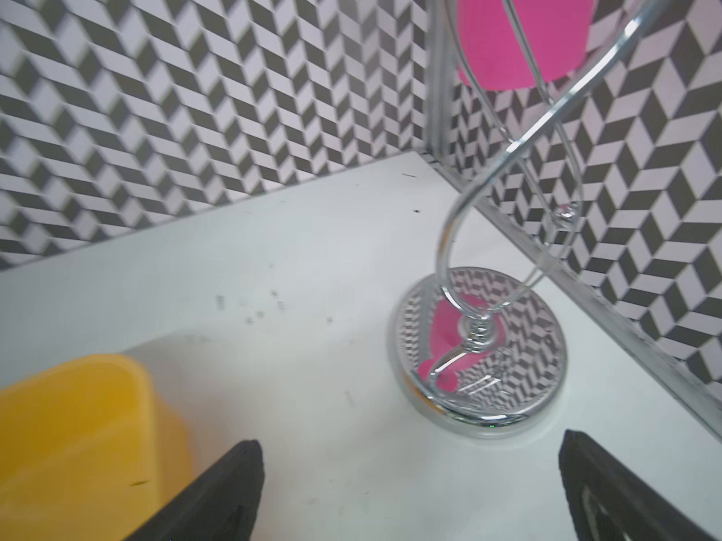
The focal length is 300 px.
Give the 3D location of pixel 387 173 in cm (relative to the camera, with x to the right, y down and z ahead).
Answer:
(4.4, -13.8, 46.8)

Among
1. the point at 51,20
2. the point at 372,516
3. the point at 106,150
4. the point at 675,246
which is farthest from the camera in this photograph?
the point at 106,150

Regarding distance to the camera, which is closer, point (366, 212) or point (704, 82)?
point (704, 82)

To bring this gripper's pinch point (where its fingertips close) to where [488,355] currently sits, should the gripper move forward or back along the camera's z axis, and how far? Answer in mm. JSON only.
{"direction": "forward", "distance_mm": 138}

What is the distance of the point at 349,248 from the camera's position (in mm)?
366

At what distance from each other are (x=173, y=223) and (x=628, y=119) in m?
0.514

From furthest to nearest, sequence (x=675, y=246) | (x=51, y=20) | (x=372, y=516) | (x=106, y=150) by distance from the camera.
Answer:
1. (x=106, y=150)
2. (x=51, y=20)
3. (x=675, y=246)
4. (x=372, y=516)

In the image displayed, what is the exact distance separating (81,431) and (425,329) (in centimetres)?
27.0

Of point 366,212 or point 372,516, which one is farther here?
point 366,212

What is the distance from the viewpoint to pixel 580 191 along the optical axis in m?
0.291

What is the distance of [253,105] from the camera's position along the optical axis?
14.82 inches

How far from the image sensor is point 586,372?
242 mm

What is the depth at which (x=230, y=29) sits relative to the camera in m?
0.326

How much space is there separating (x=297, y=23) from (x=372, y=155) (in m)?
0.180

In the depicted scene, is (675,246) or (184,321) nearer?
(675,246)

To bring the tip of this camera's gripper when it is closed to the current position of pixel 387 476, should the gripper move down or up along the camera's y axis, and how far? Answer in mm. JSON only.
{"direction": "down", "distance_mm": 76}

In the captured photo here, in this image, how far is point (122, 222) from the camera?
16.04 inches

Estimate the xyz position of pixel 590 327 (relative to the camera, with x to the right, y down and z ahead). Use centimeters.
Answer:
(22.2, 5.1, 27.4)

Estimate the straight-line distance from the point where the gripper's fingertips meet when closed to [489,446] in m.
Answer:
0.151

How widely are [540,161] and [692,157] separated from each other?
13.3 centimetres

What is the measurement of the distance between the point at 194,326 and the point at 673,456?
1.334ft

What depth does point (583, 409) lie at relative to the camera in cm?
22.0

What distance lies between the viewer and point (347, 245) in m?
0.370

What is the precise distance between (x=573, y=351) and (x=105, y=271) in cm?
50.4

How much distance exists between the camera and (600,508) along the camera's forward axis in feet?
0.226

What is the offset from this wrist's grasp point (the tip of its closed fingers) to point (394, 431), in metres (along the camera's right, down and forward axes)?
(0.017, 0.057, 0.125)

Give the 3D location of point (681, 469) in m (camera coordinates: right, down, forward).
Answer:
(0.224, 0.130, 0.189)
